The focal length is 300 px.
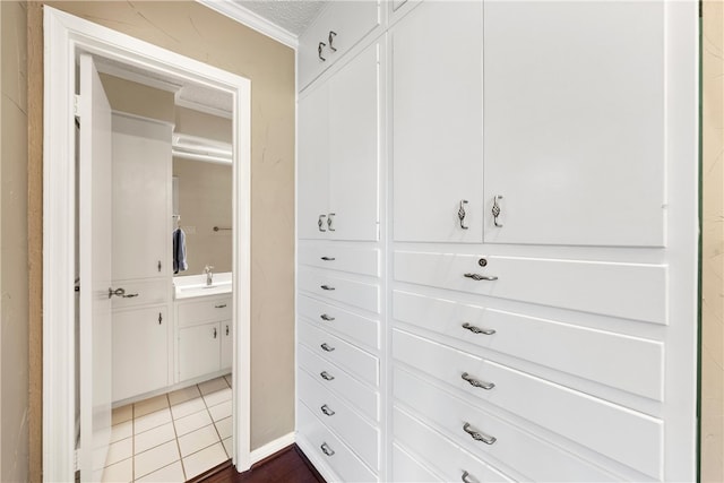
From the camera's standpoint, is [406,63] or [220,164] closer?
[406,63]

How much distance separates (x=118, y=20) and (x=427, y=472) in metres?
2.19

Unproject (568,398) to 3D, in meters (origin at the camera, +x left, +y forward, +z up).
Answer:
(-0.50, 0.72, -0.38)

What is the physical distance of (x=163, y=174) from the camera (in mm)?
2344

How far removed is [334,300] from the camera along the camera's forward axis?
1.51m

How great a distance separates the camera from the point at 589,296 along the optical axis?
683mm

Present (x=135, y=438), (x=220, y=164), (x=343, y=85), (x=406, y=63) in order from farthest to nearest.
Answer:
1. (x=220, y=164)
2. (x=135, y=438)
3. (x=343, y=85)
4. (x=406, y=63)

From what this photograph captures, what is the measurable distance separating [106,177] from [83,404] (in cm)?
115

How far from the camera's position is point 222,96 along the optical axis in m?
2.58

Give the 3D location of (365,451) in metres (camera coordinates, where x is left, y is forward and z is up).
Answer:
(-0.02, 1.32, -0.94)

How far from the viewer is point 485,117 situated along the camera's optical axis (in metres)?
0.88

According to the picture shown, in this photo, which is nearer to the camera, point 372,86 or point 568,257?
point 568,257

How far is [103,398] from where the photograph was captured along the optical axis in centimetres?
162

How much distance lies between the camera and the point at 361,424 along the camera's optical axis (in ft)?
4.41

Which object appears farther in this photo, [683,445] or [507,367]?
[507,367]

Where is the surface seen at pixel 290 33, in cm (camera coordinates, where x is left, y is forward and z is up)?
(43, 175, 123)

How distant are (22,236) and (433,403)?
155 cm

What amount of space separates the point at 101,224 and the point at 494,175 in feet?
5.98

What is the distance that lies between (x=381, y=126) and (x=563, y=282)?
0.87 meters

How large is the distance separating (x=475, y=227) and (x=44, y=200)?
62.0 inches

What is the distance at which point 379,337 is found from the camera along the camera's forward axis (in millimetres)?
1244

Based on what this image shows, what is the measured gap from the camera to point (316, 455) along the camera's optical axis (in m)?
1.65

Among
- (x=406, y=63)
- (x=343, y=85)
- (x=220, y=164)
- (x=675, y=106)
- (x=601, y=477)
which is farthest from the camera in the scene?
(x=220, y=164)
